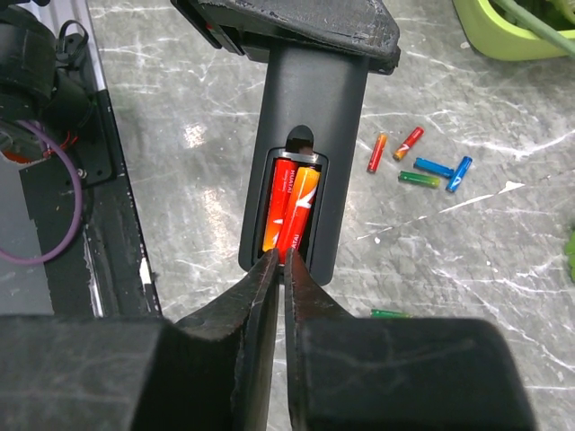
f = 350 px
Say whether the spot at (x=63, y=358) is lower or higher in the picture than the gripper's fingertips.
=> Lower
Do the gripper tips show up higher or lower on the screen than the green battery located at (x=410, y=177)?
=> Lower
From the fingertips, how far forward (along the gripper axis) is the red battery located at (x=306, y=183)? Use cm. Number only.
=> 2.6
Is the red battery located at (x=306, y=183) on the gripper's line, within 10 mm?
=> Nope
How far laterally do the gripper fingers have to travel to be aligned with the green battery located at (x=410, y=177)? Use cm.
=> right: 13.3
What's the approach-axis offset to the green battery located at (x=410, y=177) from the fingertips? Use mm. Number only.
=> 203
